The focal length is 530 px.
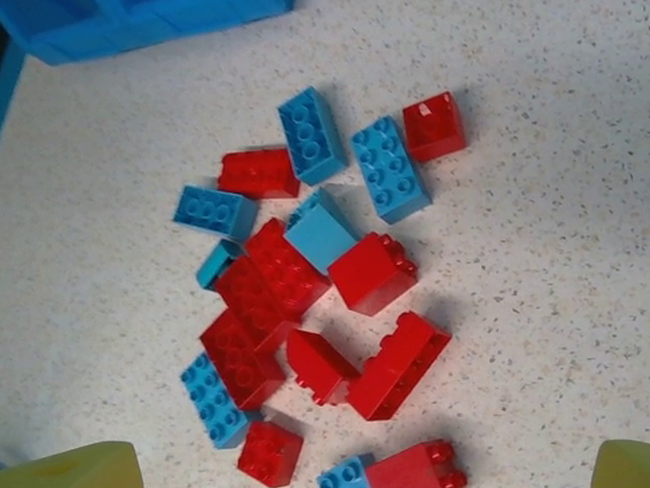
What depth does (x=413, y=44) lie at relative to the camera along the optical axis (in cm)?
37.1

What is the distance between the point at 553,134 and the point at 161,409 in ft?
1.112

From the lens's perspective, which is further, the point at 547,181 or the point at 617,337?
the point at 547,181

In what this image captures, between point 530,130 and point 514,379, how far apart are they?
0.147 meters

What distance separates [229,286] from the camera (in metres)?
0.370

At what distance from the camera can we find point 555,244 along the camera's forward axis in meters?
0.285

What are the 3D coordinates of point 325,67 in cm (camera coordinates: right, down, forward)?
(0.1, -13.5, 40.9)

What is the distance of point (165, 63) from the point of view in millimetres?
516

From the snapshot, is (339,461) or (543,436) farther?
(339,461)

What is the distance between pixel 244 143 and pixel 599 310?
293mm

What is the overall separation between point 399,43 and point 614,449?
34.6 centimetres

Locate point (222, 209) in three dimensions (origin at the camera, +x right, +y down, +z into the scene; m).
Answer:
(-0.075, -0.025, 0.397)

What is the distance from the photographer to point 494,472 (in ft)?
0.883

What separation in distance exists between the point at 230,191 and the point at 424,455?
23.7 centimetres

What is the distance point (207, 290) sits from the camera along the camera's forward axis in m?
0.411

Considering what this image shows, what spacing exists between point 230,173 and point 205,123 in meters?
0.085

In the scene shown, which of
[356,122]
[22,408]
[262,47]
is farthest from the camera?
[22,408]

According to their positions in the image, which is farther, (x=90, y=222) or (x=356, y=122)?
(x=90, y=222)

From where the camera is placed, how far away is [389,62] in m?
0.379

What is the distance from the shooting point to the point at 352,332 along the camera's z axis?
1.103ft

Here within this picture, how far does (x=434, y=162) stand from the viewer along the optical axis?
338 mm

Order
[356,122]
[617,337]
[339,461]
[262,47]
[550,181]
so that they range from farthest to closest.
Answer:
[262,47] → [356,122] → [339,461] → [550,181] → [617,337]

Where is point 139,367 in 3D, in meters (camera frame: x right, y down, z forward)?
(-0.150, 0.100, 0.428)
